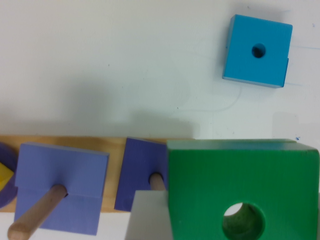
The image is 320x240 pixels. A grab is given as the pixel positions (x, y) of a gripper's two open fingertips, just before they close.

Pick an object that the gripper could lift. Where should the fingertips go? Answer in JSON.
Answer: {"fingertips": [[217, 47], [290, 60]]}

